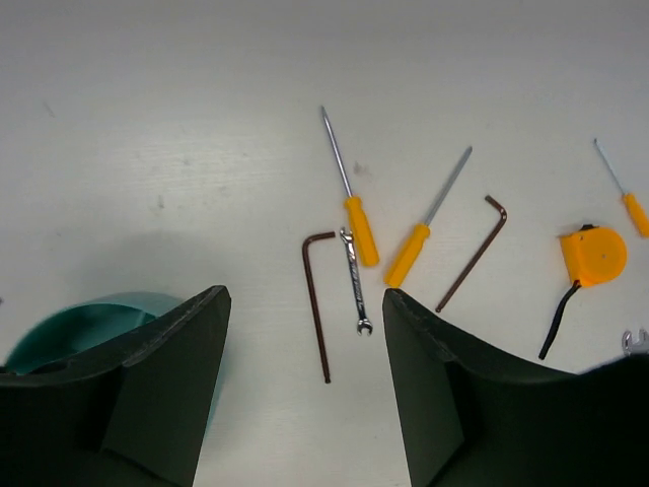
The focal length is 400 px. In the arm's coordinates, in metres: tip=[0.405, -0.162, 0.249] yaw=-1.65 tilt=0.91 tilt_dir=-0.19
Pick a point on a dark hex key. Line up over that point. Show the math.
Dark hex key: at (314, 304)
Going straight down, the gripper lands at: (282, 271)
Offset right in the picture ≈ 0.032 m
Offset up in the picture ≈ -0.033 m
Picture right, in the arm's axes = (cos(yaw), sin(yaw)) = (cos(-1.65), sin(-1.65)) = (-0.079, -0.997)
Picture up, in the arm's axes = (-sin(yaw), cos(yaw)) = (0.997, -0.079)
Move = offset right × picture right + offset up × picture up = 0.032 × (-0.079, -0.997) + (-0.033) × (0.997, -0.079) = (-0.035, -0.029) m
Goal = tip + move = (0.405, -0.162) + (-0.035, -0.029) = (0.370, -0.191) m
Distance to move = √((-0.035)² + (-0.029)²) = 0.045 m
Lined up before the move (within 0.02 m)? 0.045 ≥ 0.02, so no
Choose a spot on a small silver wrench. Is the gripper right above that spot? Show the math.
Small silver wrench: at (355, 279)
Going straight down, the gripper lands at: (282, 271)
Offset right in the picture ≈ 0.071 m
Offset up in the picture ≈ -0.007 m
Picture right, in the arm's axes = (cos(yaw), sin(yaw)) = (cos(-1.65), sin(-1.65)) = (-0.079, -0.997)
Picture up, in the arm's axes = (-sin(yaw), cos(yaw)) = (0.997, -0.079)
Move = offset right × picture right + offset up × picture up = 0.071 × (-0.079, -0.997) + (-0.007) × (0.997, -0.079) = (-0.013, -0.070) m
Goal = tip + move = (0.405, -0.162) + (-0.013, -0.070) = (0.392, -0.232) m
Distance to move = √((-0.013)² + (-0.070)²) = 0.071 m
Lined up (within 0.02 m)? 0.071 ≥ 0.02, so no
